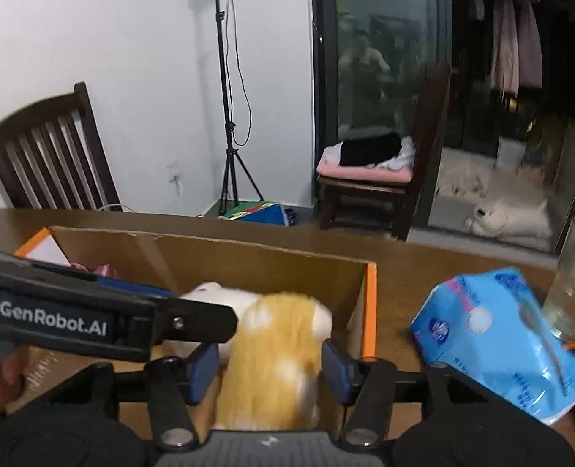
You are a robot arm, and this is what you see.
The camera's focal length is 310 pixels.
Does the camera see the point at x=451, y=231 from a shorter distance than the point at x=235, y=21?
no
Is a blue packet in the frame?
yes
